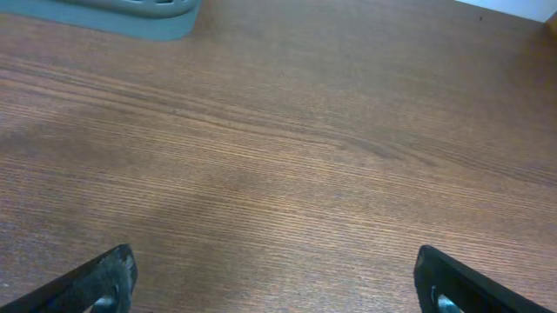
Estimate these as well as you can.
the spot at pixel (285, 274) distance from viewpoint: 0.194 meters
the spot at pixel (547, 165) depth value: 0.316 meters
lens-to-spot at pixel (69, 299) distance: 0.065 meters
